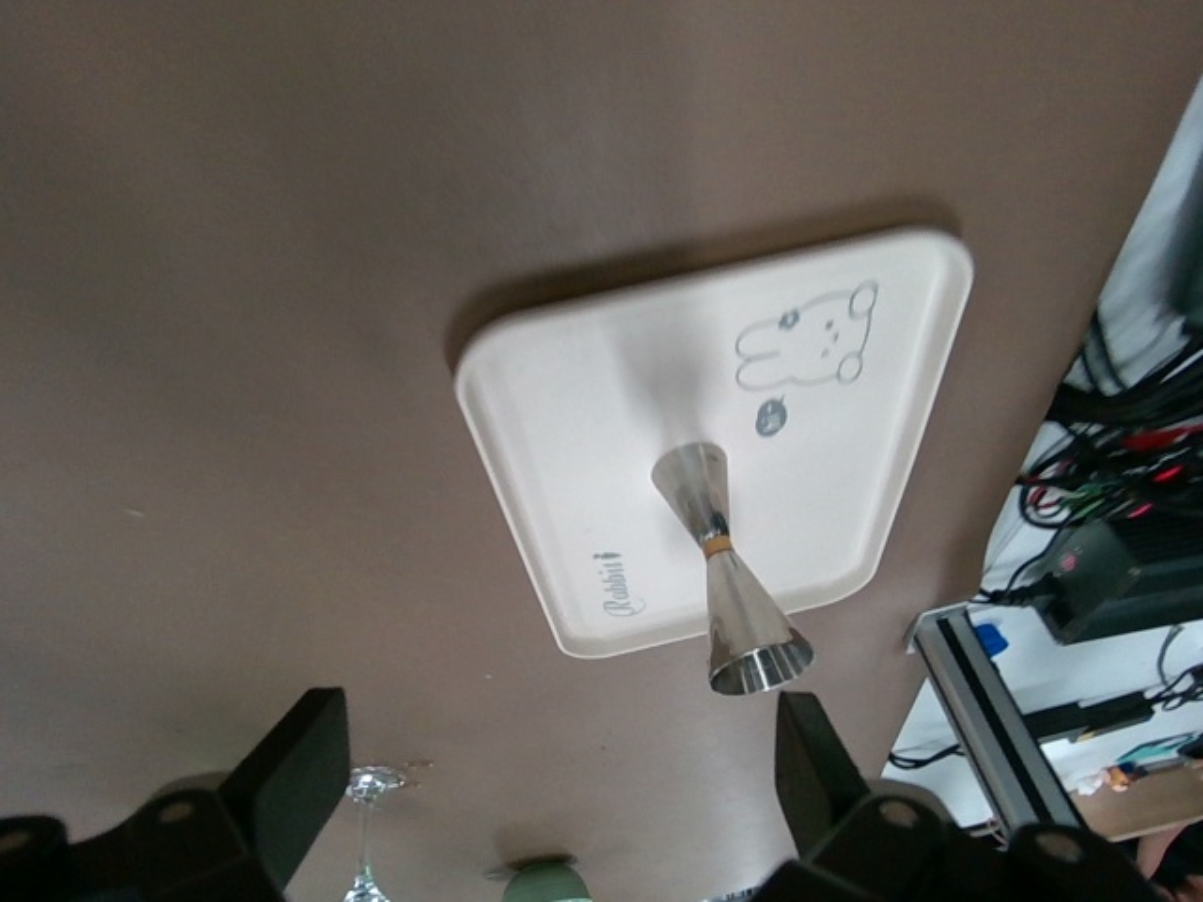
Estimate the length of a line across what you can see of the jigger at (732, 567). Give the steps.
True size ~ 12.5 cm
Edges: (697, 442), (768, 689)
Size in pixels = sqrt((768 - 697)**2 + (689 - 442)**2) = 257 px
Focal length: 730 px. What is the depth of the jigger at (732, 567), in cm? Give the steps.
Depth = focal length * true size / size in pixels = 730 * 12.5 / 257 = 35.5 cm
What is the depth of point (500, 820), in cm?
83.1
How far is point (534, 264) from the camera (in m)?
0.272
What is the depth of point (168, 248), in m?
0.241
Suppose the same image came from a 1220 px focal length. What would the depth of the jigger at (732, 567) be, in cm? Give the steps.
Depth = focal length * true size / size in pixels = 1220 * 12.5 / 257 = 59.3 cm
